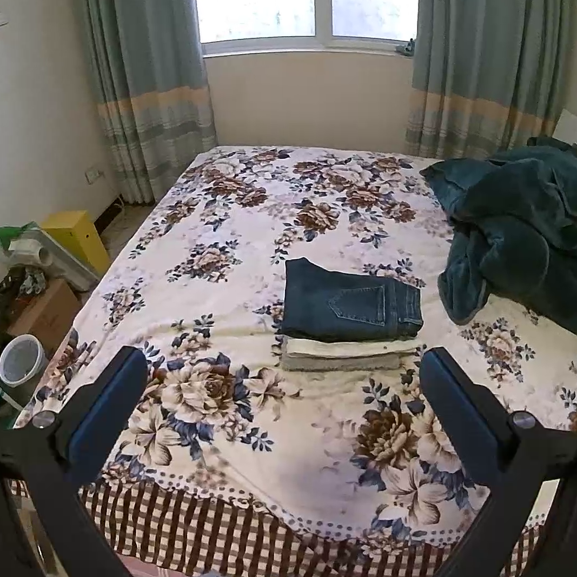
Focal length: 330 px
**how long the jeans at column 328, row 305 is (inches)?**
About 12 in

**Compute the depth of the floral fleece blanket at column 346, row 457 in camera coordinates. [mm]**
About 579 mm

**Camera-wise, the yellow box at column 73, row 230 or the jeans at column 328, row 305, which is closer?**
The jeans

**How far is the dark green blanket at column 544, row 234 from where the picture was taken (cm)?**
About 73 cm

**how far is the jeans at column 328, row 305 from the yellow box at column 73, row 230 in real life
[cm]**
About 143 cm

